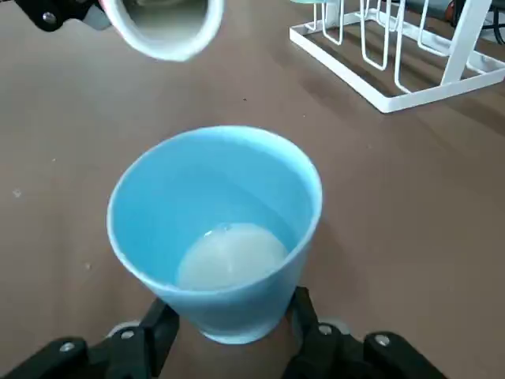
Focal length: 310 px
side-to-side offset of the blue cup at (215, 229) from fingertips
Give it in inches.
left 0.5 inches
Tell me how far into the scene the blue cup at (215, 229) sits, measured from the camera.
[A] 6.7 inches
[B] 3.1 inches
[A] 6.7 inches
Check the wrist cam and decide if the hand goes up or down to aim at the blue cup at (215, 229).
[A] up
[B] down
[A] up
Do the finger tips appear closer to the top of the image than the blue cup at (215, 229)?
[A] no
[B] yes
[A] no
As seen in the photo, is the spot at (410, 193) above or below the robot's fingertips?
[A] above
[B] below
[A] above
